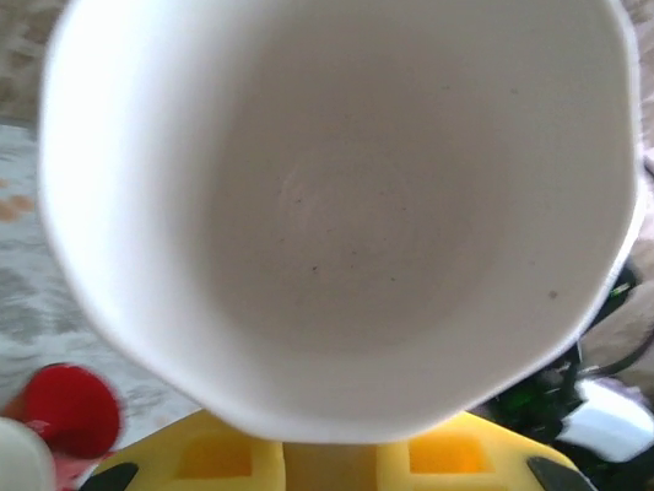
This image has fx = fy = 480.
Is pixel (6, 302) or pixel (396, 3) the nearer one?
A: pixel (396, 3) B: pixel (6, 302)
A
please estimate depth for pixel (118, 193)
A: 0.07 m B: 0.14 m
A
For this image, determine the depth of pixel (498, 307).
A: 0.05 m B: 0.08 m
B
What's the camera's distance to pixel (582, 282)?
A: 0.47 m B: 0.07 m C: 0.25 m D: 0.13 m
B
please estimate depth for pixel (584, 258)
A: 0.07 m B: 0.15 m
A
